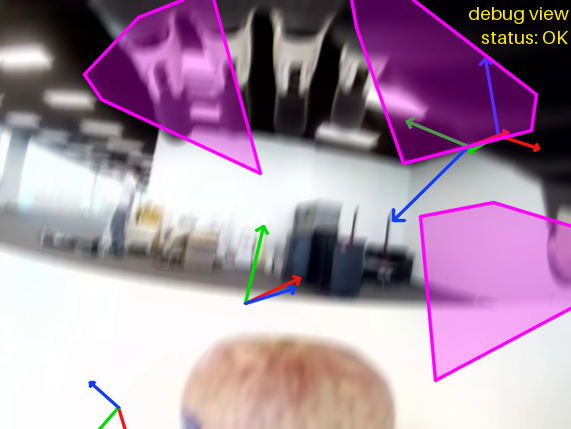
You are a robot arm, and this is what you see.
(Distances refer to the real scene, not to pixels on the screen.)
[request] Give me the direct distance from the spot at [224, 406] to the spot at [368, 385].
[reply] 46 mm.
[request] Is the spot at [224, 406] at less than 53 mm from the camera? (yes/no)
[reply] No.
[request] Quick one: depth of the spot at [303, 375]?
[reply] 106 mm.
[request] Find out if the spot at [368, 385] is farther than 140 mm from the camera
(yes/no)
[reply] No.
